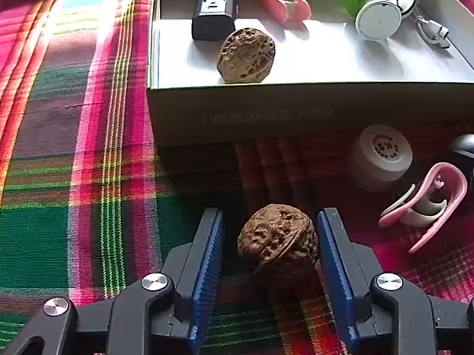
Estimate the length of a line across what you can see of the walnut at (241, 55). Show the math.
Real span ≈ 2.7 cm
Endpoints: (219, 55), (274, 55)
Span in pixels = 274 - 219 = 55 px
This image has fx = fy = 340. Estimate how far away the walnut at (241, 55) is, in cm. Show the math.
Depth = focal length * real span / span in pixels = 340 * 2.7 / 55 = 16.7 cm
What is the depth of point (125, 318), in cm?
6.3
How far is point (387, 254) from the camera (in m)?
0.130
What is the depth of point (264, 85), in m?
0.129
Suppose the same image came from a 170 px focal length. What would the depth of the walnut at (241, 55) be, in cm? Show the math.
Depth = focal length * real span / span in pixels = 170 * 2.7 / 55 = 8.3 cm
